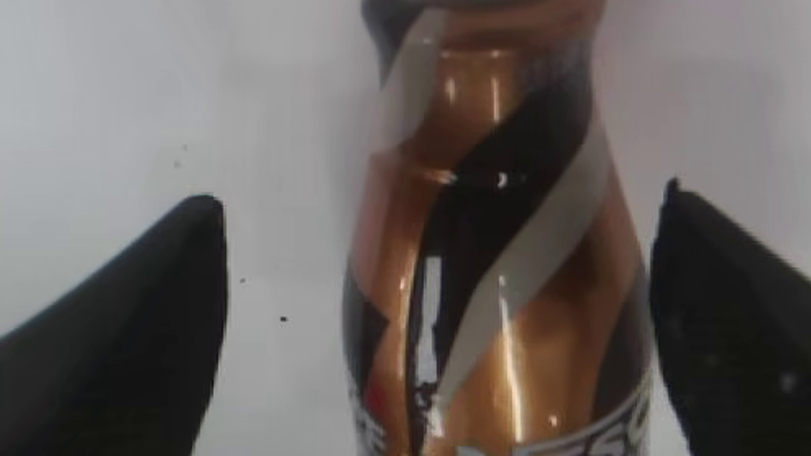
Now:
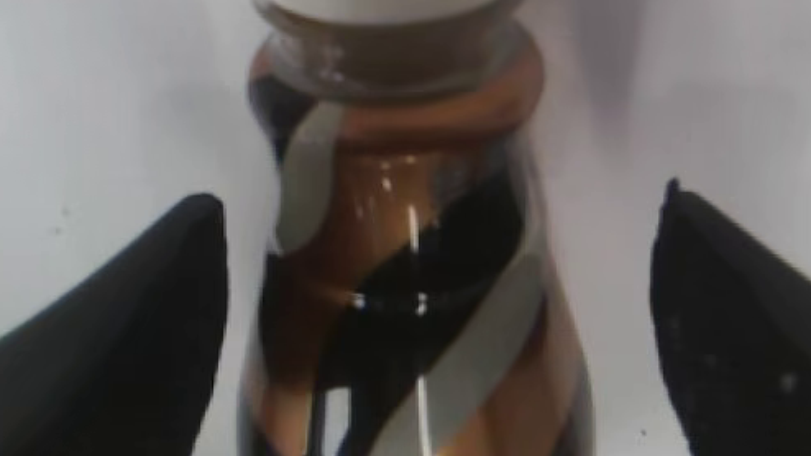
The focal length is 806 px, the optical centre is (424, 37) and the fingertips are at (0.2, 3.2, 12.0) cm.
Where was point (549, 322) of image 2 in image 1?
[610, 212]
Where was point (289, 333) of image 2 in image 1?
[394, 215]
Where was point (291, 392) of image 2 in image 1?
[394, 266]
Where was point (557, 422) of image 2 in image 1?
[618, 300]
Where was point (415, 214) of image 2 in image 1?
[500, 103]
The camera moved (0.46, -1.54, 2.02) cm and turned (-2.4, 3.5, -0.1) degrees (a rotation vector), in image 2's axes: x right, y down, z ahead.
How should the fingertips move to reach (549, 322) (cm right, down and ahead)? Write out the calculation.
In image 1: (610, 212)
Lens distortion: small
Corrected for the turn = (610, 212) rotated by (2.4, -3.5, 0.1) degrees = (557, 175)
Shift in y = 175 − 322 = -147 px
Pixels from centre = 175 − 37 = 138 px
Depth = (focal length × move down − pixels from centre × move ahead) ÷ shift = (806 × (-1.54) − 138 × 2.02) ÷ (-147) = (-1241.24 − 278.76) ÷ (-147) = -1520 ÷ (-147) = 10.3 cm
Right of the camera = (x − centre x) × depth ÷ focal length = (549 − 424) × 10.3 ÷ 806 = 1.6 cm
Down from the camera = (y − centre y) × depth ÷ focal length = (322 − 37) × 10.3 ÷ 806 = 3.6 cm
Offset = (right, down, depth) − fingertips = (1.6, 3.6, 10.3) − (0.2, 3.2, 12.0) = (1.4, 0.4, -1.7) cm
Would the fingertips close on that exact spot? yes
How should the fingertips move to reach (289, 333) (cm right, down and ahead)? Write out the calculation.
In image 1: (394, 215)
Lens distortion: small
Corrected for the turn = (394, 215) rotated by (2.4, -3.5, 0.1) degrees = (345, 180)
Shift in y = 180 − 333 = -153 px
Pixels from centre = 180 − 37 = 143 px
Depth = (focal length × move down − pixels from centre × move ahead) ÷ shift = (806 × (-1.54) − 143 × 2.02) ÷ (-153) = (-1241.24 − 288.86) ÷ (-153) = -1530.1 ÷ (-153) = 10.0 cm
Right of the camera = (x − centre x) × depth ÷ focal length = (289 − 424) × 10.0 ÷ 806 = -1.7 cm
Down from the camera = (y − centre y) × depth ÷ focal length = (333 − 37) × 10.0 ÷ 806 = 3.7 cm
Offset = (right, down, depth) − fingertips = (-1.7, 3.7, 10.0) − (0.2, 3.2, 12.0) = (-1.9, 0.5, -2.0) cm
Would the fingertips close on that exact spot? yes
